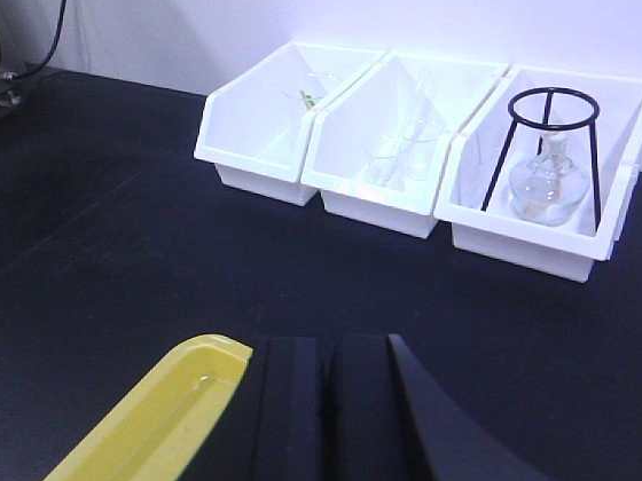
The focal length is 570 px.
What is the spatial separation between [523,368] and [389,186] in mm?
288

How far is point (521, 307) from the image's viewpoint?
1.720 ft

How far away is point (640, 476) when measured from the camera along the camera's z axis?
397 mm

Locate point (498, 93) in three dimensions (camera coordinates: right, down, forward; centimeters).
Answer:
(19.1, -15.9, 61.0)

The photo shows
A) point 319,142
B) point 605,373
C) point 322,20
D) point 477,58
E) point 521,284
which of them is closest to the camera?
point 605,373

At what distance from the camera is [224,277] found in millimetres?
607

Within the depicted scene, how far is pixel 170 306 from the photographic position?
58.3cm

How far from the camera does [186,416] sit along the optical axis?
1.565 feet

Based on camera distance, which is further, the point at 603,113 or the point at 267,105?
the point at 267,105

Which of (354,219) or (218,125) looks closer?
(354,219)

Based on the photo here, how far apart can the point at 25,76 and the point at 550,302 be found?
0.965m

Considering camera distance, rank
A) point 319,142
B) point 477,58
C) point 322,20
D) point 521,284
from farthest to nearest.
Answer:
point 322,20 > point 477,58 > point 319,142 > point 521,284

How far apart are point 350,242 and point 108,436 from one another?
306 millimetres

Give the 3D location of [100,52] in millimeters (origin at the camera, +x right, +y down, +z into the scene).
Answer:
(-407, -349, 1049)

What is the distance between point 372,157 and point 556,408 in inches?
14.98

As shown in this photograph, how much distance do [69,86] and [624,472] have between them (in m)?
1.068

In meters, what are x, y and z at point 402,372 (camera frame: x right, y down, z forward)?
(0.015, 0.024, 0.104)

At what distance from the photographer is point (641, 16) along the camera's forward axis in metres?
0.564

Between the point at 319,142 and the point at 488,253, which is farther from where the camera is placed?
the point at 319,142

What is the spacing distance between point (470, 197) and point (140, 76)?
0.703 m

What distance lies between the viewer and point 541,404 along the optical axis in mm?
448

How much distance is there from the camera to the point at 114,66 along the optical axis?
1.053m

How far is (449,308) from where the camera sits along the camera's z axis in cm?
53.3
